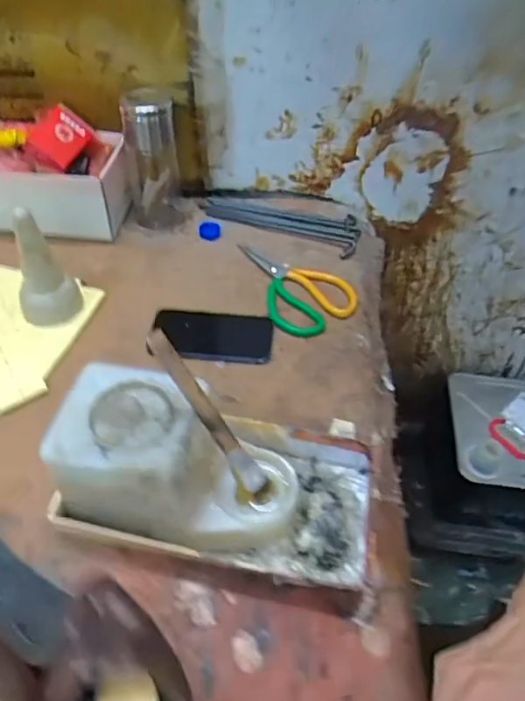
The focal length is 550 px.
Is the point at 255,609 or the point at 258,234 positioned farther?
the point at 258,234

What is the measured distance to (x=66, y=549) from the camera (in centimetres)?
49.3

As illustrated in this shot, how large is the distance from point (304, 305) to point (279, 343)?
74mm

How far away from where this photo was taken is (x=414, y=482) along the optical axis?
1368mm

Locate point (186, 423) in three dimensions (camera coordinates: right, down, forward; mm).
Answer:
(-62, 60, 447)

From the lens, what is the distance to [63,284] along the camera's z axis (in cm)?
66.5

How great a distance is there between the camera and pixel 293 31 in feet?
2.344

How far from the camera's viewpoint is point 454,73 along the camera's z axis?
73.1cm

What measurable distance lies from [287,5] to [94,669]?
76.2 centimetres

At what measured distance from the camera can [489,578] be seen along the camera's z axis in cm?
121.4

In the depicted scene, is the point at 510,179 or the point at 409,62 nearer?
the point at 409,62

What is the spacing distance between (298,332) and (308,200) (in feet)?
0.964

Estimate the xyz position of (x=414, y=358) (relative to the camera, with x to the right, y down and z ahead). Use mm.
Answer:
(324, 18, 1171)

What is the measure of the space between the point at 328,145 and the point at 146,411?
0.539 meters

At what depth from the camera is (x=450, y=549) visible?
3.884 feet

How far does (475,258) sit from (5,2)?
31.37 inches

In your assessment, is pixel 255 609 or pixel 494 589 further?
pixel 494 589

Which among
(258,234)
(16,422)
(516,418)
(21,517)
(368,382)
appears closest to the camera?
(21,517)

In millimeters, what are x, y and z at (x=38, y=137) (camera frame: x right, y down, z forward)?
(-297, -283, 728)

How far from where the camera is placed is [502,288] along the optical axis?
1.002 meters

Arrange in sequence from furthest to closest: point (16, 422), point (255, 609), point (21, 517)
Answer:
1. point (16, 422)
2. point (21, 517)
3. point (255, 609)

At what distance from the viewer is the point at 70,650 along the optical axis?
37.5 cm

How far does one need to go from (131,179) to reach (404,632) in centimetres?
66.4
